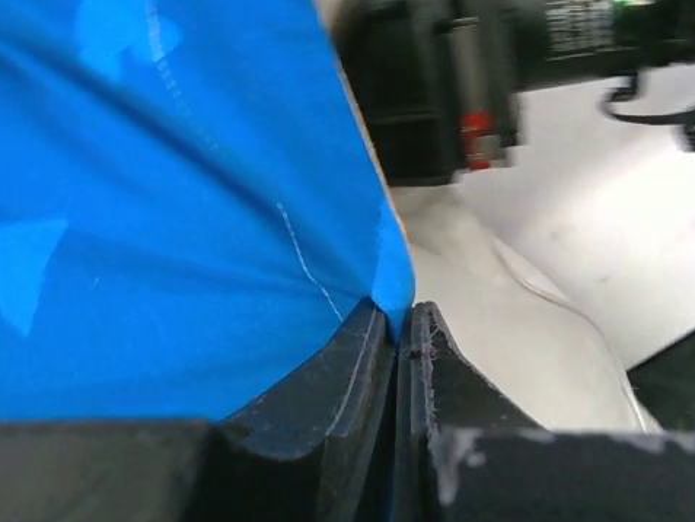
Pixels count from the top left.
camera proximity the spot at pixel (296, 406) vs the spot at pixel (241, 85) - the spot at pixel (296, 406)
camera depth of the spot at pixel (98, 115) - 8.8 inches
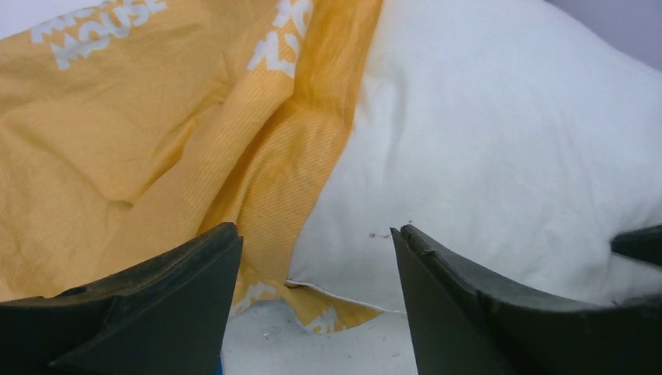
camera proximity the spot at pixel (26, 175) vs the spot at pixel (422, 323) - the spot at pixel (422, 323)
camera depth of the spot at pixel (580, 120) - 9.6 inches
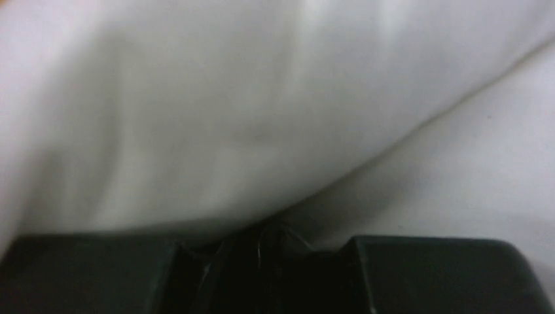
camera proximity the spot at pixel (167, 161) vs the spot at pixel (427, 240) - the spot at pixel (427, 240)
camera depth of the spot at pixel (187, 89) - 3.2 inches
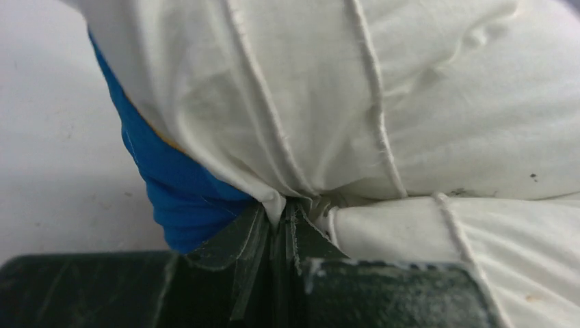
camera proximity the spot at pixel (400, 296) vs the spot at pixel (44, 93) - the spot at pixel (400, 296)
camera depth of the spot at pixel (37, 61) - 18.6 inches
